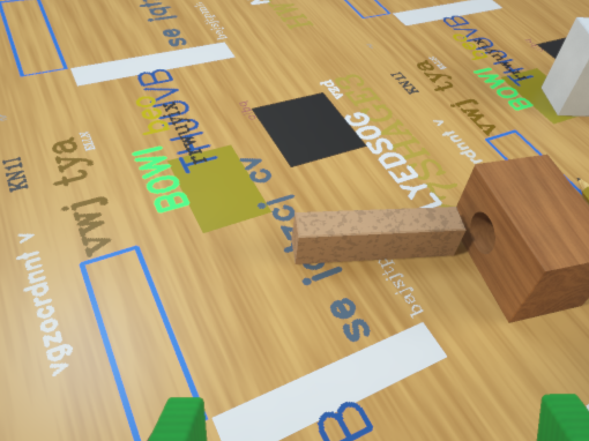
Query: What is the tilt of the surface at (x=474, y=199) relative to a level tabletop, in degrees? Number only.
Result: 90
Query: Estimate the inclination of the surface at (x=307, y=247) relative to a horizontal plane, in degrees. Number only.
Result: 90
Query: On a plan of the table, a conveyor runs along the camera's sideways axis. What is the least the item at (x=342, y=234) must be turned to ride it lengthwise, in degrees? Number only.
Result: 7
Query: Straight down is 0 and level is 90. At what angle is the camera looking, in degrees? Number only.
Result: 41
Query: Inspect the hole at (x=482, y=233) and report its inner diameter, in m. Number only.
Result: 0.025
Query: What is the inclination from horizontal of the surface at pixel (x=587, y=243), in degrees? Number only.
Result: 0
